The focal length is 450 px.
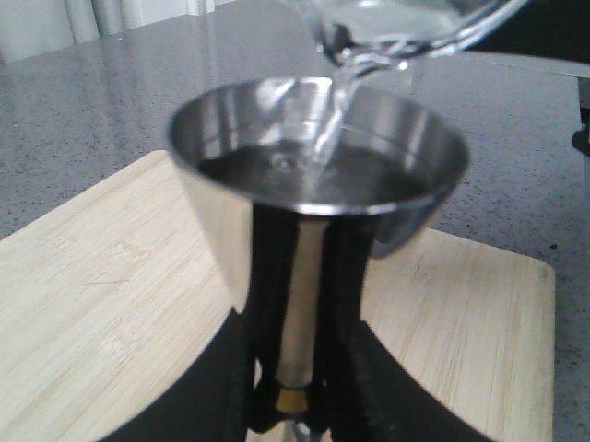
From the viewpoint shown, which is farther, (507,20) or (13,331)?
(13,331)

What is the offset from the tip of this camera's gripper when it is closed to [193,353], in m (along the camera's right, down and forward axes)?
(-0.044, 0.032, 0.081)

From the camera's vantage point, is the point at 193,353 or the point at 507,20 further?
the point at 193,353

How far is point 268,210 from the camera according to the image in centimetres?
6.3

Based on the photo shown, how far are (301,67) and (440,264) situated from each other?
0.406 meters

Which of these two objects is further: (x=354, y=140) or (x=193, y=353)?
(x=193, y=353)

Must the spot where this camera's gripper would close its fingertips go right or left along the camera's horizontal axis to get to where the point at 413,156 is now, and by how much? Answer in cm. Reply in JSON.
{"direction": "right", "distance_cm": 2.8}

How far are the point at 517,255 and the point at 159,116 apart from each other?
340 millimetres

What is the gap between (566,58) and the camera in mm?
94

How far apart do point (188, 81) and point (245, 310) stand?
1.617ft

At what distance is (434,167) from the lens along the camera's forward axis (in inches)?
3.95

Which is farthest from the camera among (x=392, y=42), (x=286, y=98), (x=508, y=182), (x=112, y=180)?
(x=508, y=182)

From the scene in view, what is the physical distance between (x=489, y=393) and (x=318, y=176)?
136 millimetres

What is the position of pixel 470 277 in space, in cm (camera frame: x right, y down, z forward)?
(9.3, 4.0, 24.3)

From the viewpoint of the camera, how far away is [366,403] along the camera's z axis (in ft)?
0.229

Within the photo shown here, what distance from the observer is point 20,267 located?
0.778ft

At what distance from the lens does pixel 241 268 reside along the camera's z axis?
0.074 m

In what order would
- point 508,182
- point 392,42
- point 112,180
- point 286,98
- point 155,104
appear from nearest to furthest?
point 392,42 < point 286,98 < point 112,180 < point 508,182 < point 155,104

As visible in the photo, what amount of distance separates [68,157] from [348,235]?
14.31 inches

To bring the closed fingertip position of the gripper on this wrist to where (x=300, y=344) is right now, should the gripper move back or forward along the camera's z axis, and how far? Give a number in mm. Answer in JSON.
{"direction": "back", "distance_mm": 36}

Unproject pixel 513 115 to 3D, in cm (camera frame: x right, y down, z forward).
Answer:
(22.7, -9.1, 47.8)

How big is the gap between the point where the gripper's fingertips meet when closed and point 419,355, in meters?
0.106

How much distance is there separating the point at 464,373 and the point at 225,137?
0.504ft

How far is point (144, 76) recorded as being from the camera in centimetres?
53.8

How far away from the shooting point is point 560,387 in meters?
0.207

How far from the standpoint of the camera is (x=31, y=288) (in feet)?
0.737

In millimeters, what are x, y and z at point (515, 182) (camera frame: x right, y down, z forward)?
(174, -15, 362)
